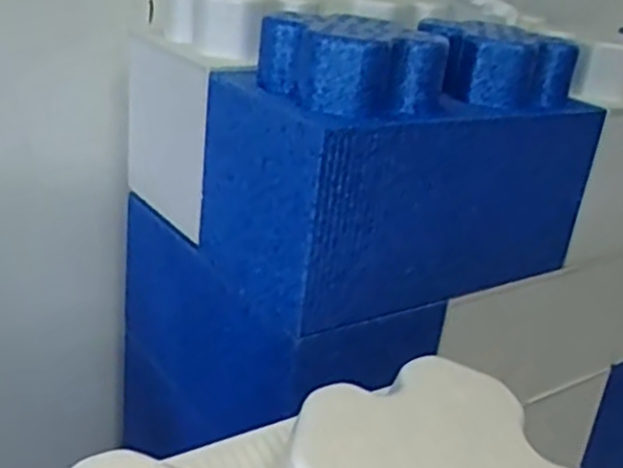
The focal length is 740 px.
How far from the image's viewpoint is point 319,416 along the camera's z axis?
298mm

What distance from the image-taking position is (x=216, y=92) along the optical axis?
1.828 ft

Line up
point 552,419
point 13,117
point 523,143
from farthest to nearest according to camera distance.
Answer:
point 552,419 → point 13,117 → point 523,143

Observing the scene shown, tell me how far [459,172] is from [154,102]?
10.58 inches

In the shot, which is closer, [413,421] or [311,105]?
[413,421]

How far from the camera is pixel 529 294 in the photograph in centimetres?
94.4

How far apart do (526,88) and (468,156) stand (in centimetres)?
8.2

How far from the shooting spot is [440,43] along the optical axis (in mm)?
518

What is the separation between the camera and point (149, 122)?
0.656 meters

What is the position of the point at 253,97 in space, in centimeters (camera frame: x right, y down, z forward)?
(-4.0, -9.4, 51.5)

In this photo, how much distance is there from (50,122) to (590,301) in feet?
2.088

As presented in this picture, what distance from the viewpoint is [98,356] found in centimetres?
83.0

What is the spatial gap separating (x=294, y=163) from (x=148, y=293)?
29.0 cm

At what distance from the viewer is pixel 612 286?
0.847 m

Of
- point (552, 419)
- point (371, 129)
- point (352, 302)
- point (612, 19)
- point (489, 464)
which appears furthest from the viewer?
point (612, 19)

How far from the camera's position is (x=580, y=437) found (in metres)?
0.849

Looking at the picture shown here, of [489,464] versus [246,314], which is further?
[246,314]

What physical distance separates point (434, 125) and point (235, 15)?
7.31 inches

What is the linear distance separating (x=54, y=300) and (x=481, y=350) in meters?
0.558

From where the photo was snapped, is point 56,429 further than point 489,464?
Yes

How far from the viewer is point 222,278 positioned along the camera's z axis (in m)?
0.592

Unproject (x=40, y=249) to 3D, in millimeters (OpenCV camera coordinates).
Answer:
(-282, 16, 785)

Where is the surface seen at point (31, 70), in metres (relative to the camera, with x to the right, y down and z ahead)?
(-0.263, -0.153, 0.711)
